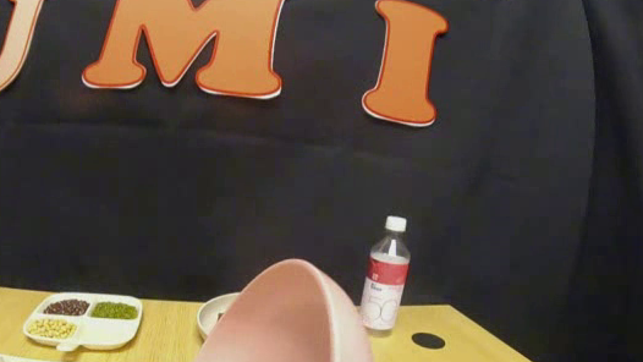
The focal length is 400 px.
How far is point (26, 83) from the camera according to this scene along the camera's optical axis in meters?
0.550

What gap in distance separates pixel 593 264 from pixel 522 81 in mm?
497

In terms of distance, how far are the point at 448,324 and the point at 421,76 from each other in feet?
1.684

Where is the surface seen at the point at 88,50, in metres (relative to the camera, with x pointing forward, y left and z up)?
(0.578, 0.383, 0.283)

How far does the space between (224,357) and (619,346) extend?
917 mm

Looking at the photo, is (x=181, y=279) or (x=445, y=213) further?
(x=445, y=213)

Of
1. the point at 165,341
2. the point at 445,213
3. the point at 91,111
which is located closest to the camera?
the point at 165,341

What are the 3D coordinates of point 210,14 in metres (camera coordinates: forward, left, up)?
(0.628, 0.178, 0.345)

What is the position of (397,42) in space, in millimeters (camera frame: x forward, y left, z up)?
(715, -147, 308)

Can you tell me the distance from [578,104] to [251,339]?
3.076 ft

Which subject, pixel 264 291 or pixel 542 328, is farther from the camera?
pixel 542 328

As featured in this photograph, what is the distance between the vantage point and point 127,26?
0.593m

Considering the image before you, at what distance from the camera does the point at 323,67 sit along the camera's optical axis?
0.682 meters

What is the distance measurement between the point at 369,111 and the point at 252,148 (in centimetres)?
22.0

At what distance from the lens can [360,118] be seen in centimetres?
70.2

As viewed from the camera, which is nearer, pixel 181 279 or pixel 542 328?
pixel 181 279

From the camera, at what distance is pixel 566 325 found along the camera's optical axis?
2.552ft

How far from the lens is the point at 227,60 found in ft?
2.101

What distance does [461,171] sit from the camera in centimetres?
75.6

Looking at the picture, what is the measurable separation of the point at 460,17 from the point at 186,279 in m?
0.802

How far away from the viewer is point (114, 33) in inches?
23.11

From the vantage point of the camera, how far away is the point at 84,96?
1.909 ft

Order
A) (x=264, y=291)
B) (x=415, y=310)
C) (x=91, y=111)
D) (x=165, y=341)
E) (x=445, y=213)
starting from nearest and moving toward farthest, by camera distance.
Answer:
(x=264, y=291) → (x=165, y=341) → (x=91, y=111) → (x=415, y=310) → (x=445, y=213)
